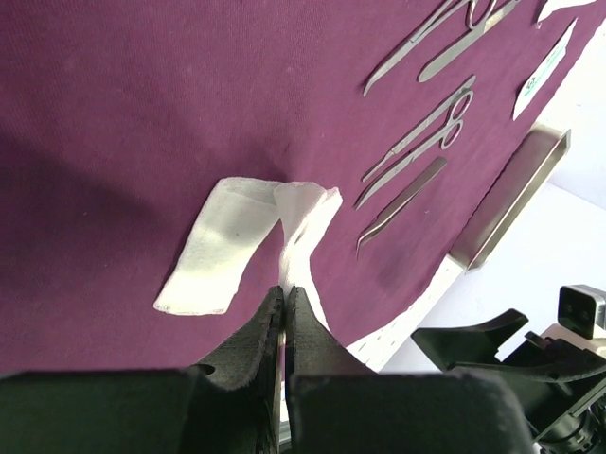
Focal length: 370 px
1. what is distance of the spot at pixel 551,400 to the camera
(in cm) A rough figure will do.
About 29 centimetres.
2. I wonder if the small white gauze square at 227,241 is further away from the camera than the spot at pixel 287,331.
Yes.
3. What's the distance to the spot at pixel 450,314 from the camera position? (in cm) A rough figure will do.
About 85 centimetres.
